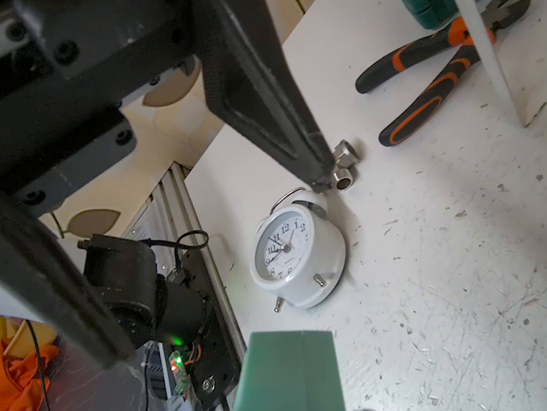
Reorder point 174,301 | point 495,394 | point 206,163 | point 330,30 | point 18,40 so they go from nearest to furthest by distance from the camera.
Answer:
point 18,40
point 495,394
point 174,301
point 330,30
point 206,163

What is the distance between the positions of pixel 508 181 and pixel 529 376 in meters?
0.121

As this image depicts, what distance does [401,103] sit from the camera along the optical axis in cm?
35.2

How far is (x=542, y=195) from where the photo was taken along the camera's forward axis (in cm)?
24.1

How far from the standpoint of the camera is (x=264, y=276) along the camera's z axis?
13.40 inches

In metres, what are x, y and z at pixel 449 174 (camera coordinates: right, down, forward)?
(0.140, -0.022, 0.292)

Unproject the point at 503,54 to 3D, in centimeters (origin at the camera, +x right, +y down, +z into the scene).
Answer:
(18.5, -11.2, 30.0)

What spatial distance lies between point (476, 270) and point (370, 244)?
0.290 ft

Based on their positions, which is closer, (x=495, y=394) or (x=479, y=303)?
(x=495, y=394)

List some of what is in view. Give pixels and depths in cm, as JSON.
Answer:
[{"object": "pliers", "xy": [430, 104], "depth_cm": 31.4}]

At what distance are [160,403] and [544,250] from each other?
1.337 feet

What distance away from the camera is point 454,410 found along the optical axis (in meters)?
0.226

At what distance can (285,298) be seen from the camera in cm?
32.7

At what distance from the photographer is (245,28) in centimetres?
13.6

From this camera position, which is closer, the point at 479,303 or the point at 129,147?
the point at 129,147

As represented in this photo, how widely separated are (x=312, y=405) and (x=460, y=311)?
20.6 cm

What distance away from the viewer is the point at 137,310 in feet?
1.143

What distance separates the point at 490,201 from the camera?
26.1cm
